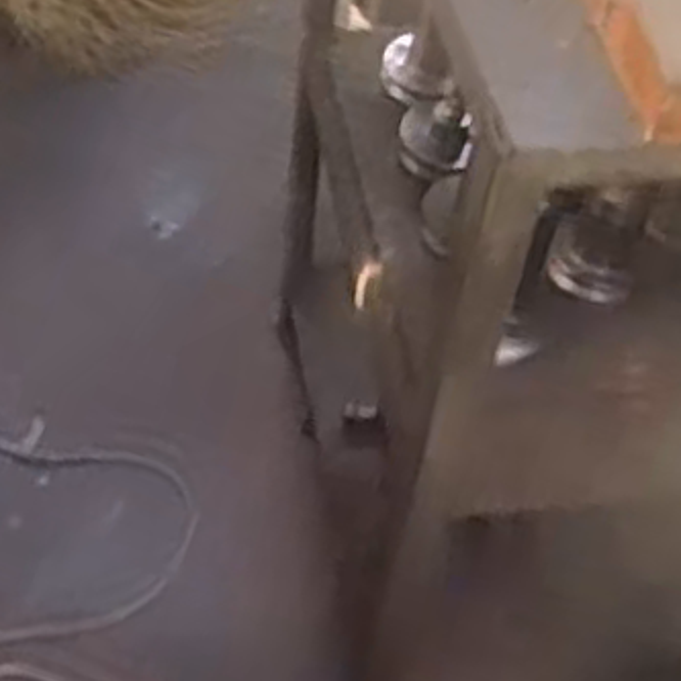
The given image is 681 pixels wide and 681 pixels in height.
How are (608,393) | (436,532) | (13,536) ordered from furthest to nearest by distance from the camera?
1. (13,536)
2. (436,532)
3. (608,393)

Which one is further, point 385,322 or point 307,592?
point 307,592

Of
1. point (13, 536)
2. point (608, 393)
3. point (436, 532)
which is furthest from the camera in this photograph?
point (13, 536)

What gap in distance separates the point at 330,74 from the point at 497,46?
535 millimetres

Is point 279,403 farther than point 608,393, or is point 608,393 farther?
point 279,403

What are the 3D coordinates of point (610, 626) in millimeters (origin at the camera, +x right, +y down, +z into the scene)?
(285, 302, 1416)

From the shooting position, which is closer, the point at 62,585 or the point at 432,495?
the point at 432,495

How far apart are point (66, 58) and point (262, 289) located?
535 millimetres

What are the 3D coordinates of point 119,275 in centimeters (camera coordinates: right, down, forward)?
(-30.7, -9.1, 180.7)

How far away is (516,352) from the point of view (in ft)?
3.73

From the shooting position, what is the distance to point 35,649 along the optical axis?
58.81 inches

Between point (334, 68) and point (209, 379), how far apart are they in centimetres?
51.2

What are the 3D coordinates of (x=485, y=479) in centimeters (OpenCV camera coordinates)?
(13.0, 12.4, 119.0)

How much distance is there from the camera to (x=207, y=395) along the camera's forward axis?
167.0 cm

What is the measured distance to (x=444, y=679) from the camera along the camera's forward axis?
1428mm

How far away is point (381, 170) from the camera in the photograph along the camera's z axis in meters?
1.24

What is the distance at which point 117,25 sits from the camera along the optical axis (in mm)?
2026

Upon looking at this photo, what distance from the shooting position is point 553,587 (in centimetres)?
143.4

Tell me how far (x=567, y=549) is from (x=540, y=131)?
2.453 ft

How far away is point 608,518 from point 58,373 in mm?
734

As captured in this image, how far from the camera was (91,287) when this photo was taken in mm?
1796

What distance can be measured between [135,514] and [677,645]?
2.083 ft

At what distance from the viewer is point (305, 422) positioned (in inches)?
62.08
